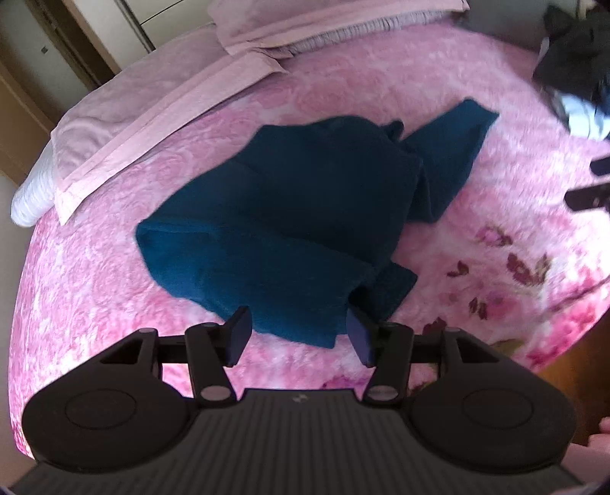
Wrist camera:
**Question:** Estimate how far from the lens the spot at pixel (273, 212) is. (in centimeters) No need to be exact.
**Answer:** 38 cm.

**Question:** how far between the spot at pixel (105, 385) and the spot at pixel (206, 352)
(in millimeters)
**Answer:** 34 mm.

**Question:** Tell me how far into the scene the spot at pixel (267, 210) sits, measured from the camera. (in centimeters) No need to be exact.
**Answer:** 38 cm.

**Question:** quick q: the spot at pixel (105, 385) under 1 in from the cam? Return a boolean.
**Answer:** False

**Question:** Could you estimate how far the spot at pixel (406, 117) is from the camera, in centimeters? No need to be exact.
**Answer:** 46 cm.

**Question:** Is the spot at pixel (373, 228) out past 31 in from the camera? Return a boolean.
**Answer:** False

